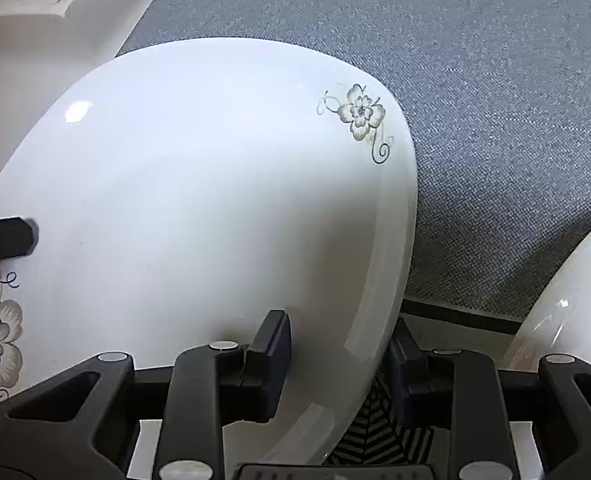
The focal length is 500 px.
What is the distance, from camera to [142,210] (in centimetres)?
19.9

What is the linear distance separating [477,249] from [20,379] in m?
0.182

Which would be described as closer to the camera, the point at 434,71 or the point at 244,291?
the point at 244,291

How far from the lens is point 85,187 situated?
0.204 meters

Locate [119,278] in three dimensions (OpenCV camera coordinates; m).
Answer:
(-0.071, 0.016, 0.194)

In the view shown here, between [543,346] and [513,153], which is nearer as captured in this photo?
[543,346]

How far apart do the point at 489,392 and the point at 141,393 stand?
0.203ft

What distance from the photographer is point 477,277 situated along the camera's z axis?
171 mm

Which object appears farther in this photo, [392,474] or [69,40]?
[69,40]

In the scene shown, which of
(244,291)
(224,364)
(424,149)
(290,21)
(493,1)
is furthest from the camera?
(290,21)

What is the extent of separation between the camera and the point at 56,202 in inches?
8.00

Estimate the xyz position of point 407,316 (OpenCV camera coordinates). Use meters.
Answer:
(0.039, 0.027, 0.175)

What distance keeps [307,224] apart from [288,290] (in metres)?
0.023

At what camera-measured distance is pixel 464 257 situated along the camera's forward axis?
0.176 metres

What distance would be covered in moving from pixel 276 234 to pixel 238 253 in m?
0.017

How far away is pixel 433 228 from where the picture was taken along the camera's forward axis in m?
0.185

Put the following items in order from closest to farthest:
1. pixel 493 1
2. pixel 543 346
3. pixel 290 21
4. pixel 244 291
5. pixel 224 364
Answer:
pixel 224 364 < pixel 543 346 < pixel 244 291 < pixel 493 1 < pixel 290 21

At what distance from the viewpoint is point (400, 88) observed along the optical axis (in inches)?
8.47

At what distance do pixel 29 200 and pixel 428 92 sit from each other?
0.184 meters

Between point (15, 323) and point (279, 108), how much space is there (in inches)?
5.44

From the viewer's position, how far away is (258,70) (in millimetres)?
179

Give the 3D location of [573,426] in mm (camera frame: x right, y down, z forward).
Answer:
(40, 28, 63)

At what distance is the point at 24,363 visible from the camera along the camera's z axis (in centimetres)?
17.8
